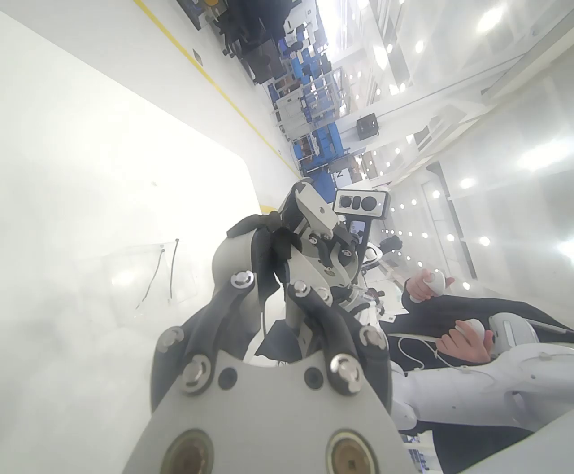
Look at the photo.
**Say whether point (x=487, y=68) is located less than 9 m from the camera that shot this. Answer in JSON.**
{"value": true}

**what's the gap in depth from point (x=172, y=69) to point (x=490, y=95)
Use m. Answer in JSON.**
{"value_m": 2.71}

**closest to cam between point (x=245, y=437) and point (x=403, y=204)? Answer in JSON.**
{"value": "point (x=245, y=437)"}

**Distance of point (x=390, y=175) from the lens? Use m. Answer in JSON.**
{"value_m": 6.11}

